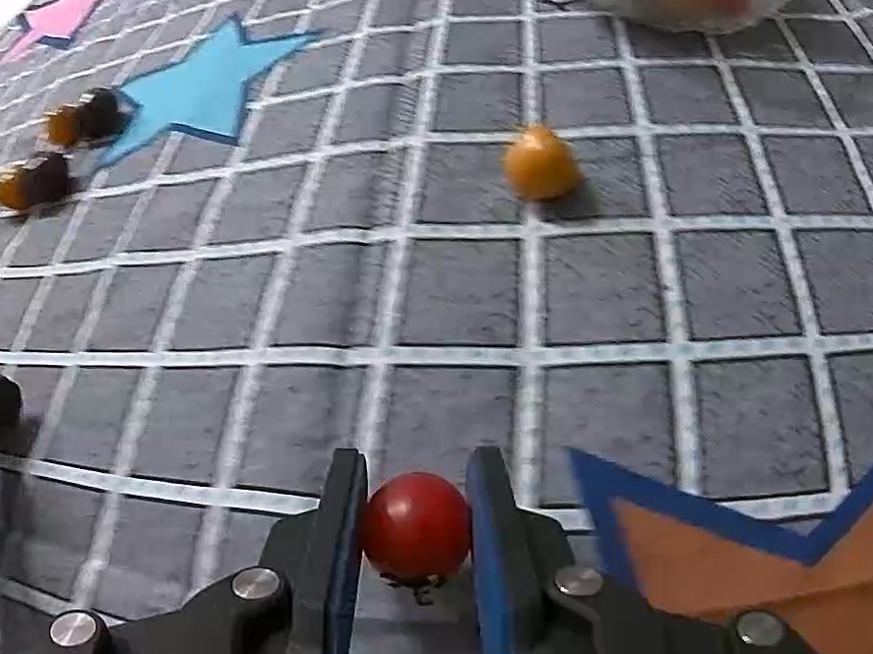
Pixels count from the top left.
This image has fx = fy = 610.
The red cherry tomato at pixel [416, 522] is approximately 2.1 cm in width.
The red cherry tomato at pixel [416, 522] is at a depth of 9.9 cm.
